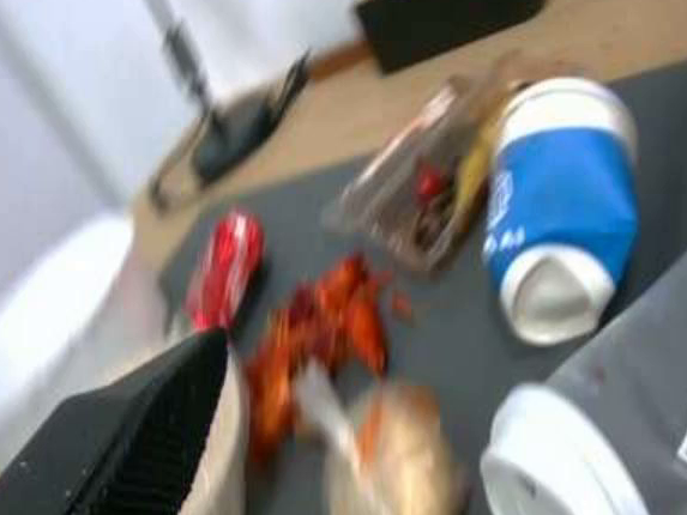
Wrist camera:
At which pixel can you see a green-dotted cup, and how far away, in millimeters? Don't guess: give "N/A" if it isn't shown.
N/A
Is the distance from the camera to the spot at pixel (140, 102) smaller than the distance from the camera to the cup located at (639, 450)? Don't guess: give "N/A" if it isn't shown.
nope
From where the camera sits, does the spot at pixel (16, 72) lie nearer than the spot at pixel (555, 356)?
nope
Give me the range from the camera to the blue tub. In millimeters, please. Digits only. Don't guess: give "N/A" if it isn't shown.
334
